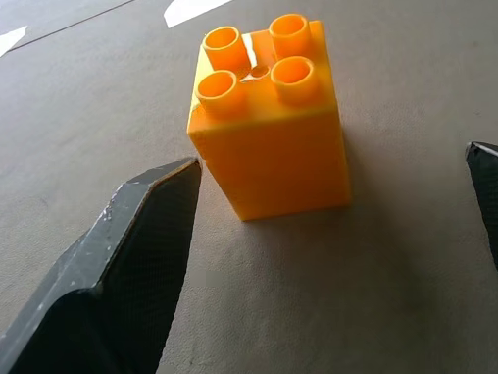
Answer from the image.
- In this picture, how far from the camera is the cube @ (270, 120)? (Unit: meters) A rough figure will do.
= 0.08
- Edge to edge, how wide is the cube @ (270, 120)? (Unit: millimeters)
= 31
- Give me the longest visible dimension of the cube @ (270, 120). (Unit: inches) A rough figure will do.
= 2
